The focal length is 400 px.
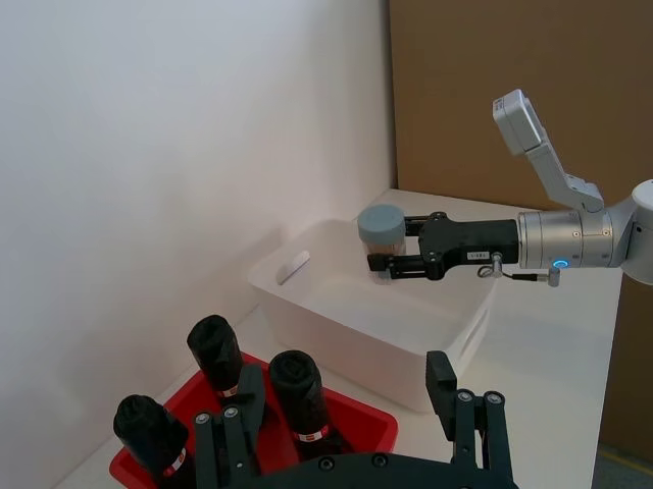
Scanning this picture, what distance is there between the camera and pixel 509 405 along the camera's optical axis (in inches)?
18.67

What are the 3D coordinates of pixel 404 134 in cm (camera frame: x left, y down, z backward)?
(-17.3, -23.6, -91.2)

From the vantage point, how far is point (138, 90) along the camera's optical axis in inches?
17.52

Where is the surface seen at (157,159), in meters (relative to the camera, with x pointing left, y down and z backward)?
(0.205, -0.096, -0.482)

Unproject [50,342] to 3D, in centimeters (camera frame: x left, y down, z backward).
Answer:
(29.4, 11.0, -42.2)

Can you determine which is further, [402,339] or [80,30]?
[402,339]

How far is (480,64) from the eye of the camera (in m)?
0.754

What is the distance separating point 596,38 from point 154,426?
814mm

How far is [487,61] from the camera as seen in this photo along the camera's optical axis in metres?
0.745

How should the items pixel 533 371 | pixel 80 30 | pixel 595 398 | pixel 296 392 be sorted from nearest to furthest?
1. pixel 296 392
2. pixel 80 30
3. pixel 595 398
4. pixel 533 371

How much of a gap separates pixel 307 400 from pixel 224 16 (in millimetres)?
474

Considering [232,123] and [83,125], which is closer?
[83,125]

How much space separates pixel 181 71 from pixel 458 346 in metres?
0.450

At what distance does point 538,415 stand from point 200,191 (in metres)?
0.501

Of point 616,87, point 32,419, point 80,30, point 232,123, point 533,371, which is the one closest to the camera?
point 80,30

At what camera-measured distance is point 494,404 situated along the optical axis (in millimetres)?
155

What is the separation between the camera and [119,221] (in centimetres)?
45.8

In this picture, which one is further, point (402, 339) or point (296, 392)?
point (402, 339)

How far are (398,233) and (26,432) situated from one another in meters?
0.444

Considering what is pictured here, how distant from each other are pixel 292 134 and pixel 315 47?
0.505 ft

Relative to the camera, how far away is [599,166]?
2.392ft

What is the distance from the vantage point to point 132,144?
452 mm

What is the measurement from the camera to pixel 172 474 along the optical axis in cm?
36.0
